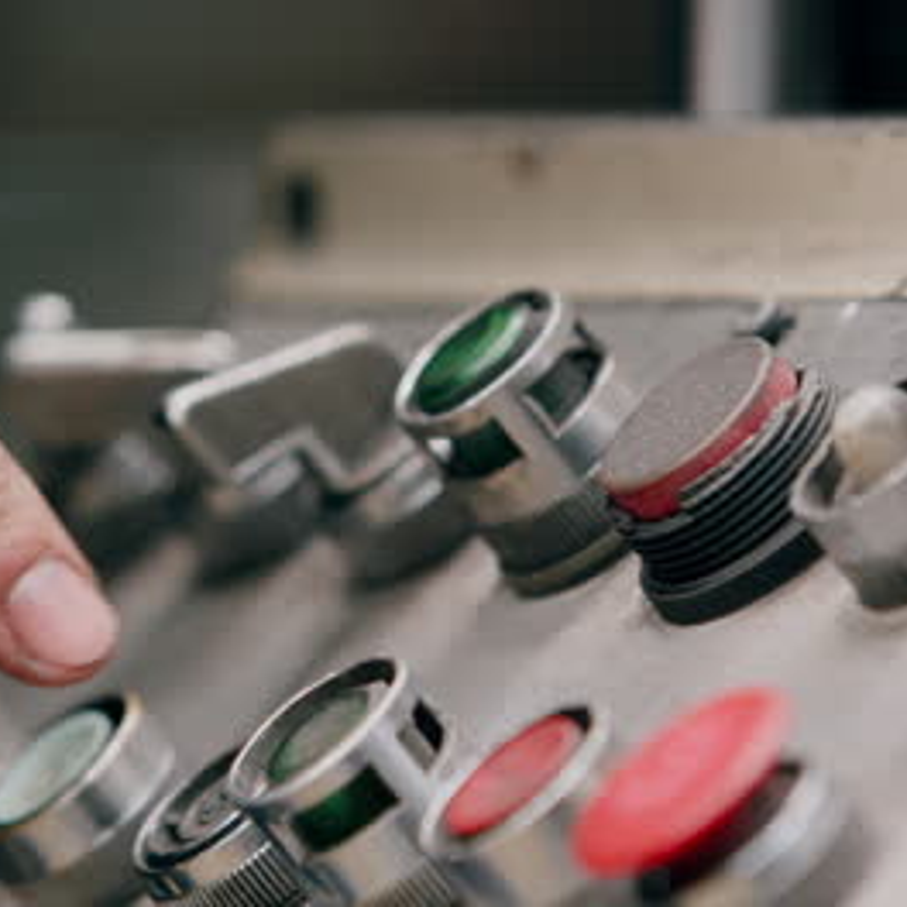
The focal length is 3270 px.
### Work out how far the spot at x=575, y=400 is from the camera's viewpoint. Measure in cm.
46.6 cm

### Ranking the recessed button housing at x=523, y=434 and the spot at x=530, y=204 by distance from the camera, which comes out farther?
the spot at x=530, y=204

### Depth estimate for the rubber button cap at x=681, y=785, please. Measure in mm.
376 mm

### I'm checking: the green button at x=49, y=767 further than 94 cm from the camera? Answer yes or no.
no

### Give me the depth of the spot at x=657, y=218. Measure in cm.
53.7 cm

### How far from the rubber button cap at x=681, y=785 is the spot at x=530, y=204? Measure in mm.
209 mm

